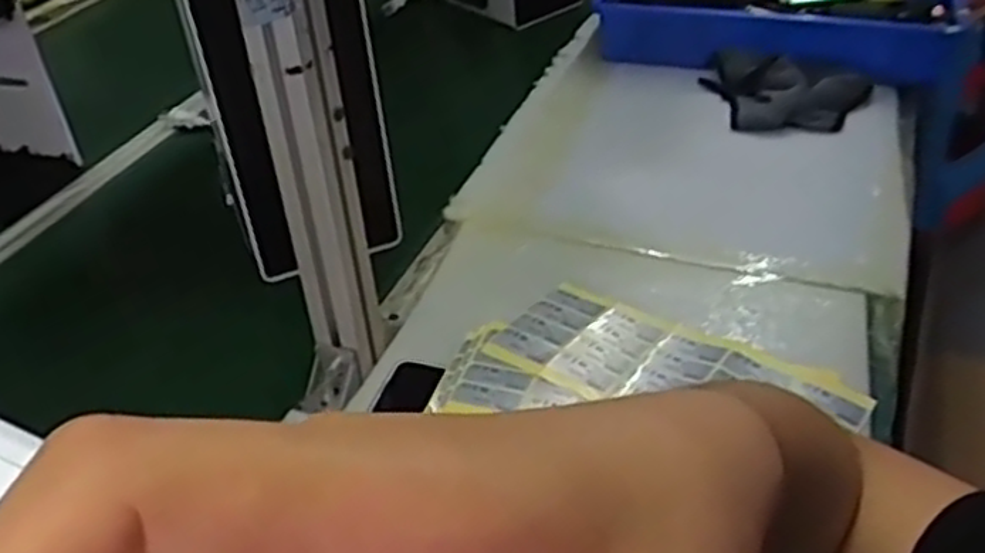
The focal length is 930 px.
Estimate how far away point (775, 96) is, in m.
1.021
